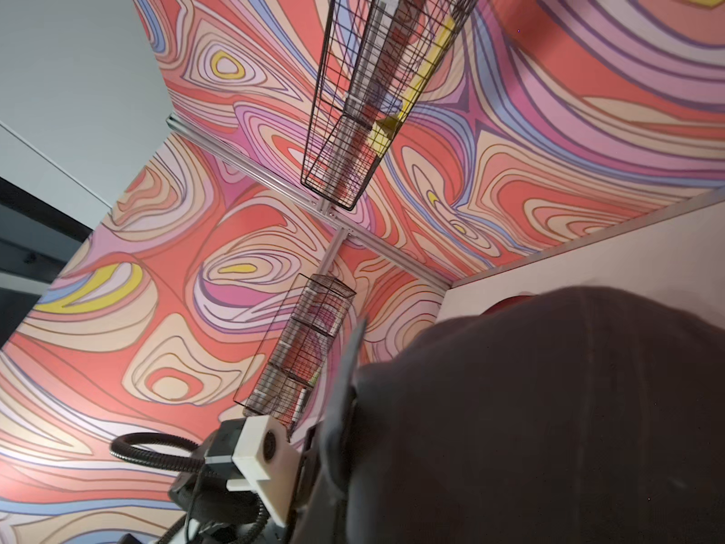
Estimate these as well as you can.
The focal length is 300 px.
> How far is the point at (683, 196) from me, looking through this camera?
42.0 cm
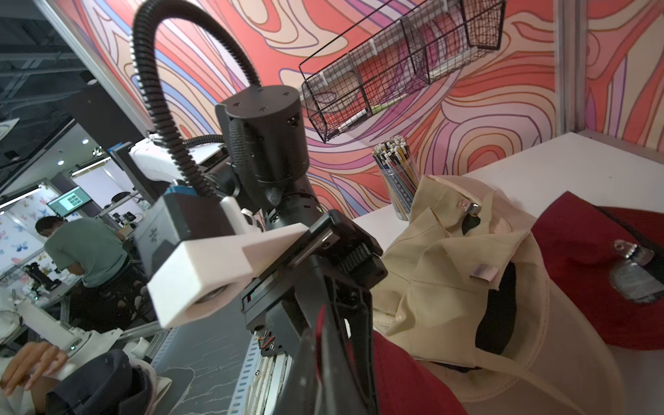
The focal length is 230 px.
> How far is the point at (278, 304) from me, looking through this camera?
15.9 cm
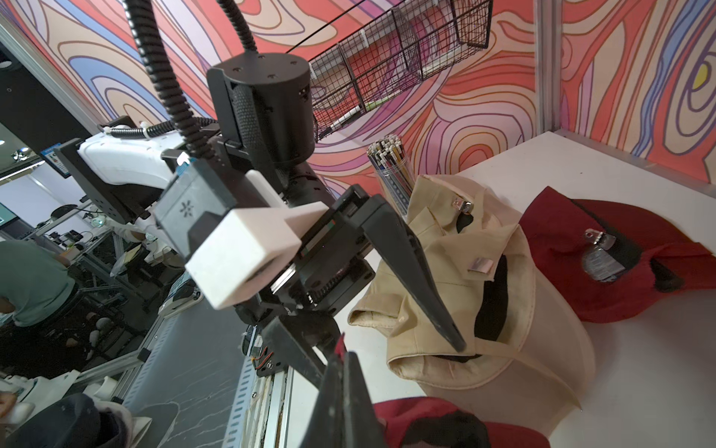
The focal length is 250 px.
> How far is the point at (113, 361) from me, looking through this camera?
73.0 cm
